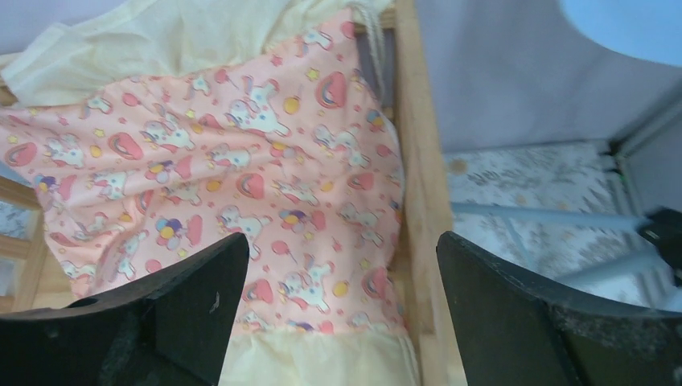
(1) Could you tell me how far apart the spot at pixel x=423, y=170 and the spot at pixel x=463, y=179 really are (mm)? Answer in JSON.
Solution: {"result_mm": 339}
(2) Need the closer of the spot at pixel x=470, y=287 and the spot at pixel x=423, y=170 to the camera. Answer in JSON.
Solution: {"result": "spot at pixel x=470, y=287"}
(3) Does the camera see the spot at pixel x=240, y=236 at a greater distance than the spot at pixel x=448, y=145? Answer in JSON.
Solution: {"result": false}
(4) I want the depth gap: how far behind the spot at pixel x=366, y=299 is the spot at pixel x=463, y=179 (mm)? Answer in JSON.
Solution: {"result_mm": 191}
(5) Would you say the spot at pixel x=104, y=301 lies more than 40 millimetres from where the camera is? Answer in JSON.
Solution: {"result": true}
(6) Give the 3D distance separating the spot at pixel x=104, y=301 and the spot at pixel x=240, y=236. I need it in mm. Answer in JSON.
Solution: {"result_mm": 62}
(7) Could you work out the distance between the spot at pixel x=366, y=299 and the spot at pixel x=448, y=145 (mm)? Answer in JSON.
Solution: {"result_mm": 309}
